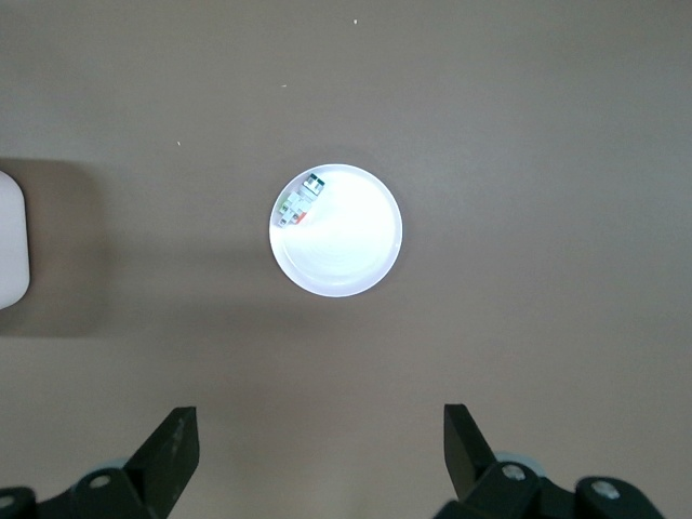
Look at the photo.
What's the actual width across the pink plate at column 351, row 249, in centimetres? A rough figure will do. Best guess: 19 centimetres.
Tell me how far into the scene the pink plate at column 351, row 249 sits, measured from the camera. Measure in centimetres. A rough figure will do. Depth: 60 centimetres.
